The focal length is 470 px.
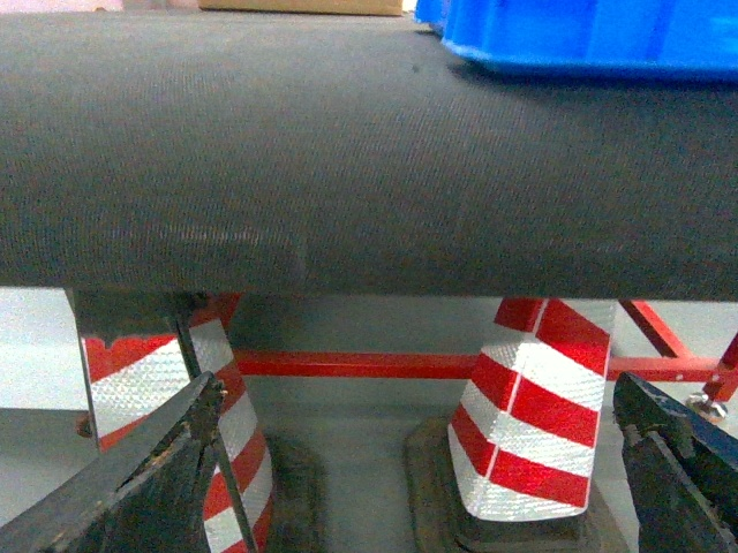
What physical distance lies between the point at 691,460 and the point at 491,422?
0.65 metres

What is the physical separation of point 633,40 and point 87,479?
0.725 ft

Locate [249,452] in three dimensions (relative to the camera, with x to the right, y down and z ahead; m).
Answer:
(-0.170, 0.216, 0.608)

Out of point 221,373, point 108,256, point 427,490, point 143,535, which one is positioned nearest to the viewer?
point 143,535

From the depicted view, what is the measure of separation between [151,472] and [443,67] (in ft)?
0.73

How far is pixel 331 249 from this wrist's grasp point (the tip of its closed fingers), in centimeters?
7.9

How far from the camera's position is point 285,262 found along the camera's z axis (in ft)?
0.55

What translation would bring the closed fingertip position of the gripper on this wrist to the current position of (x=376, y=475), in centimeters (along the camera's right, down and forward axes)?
(-1.6, 36.3, 85.2)

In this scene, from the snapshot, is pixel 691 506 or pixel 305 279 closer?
pixel 691 506

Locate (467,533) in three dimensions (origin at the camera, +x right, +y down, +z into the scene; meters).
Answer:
(0.144, 0.407, 0.763)

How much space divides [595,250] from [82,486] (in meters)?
0.17

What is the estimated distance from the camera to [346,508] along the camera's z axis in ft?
2.86

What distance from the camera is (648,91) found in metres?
0.20

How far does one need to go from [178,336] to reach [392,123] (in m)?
0.35

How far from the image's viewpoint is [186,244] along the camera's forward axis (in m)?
0.16

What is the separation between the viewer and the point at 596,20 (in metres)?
0.17

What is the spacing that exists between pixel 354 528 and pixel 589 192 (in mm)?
817

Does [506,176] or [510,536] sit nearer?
[506,176]

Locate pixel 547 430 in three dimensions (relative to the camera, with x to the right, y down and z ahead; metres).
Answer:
(0.242, 0.208, 0.674)

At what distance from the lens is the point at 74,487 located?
0.07m

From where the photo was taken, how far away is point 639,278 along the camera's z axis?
0.574 ft

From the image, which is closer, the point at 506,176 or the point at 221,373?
the point at 506,176

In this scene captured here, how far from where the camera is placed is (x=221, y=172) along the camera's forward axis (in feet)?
0.55

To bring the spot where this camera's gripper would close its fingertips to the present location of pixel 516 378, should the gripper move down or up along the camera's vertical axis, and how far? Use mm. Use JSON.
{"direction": "down", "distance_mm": 104}

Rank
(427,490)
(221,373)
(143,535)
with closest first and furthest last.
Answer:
(143,535) < (221,373) < (427,490)

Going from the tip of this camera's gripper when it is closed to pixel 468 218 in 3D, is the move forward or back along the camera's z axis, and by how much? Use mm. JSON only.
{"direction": "forward", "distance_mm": 66}

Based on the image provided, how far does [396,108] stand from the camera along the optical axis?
18.8 centimetres
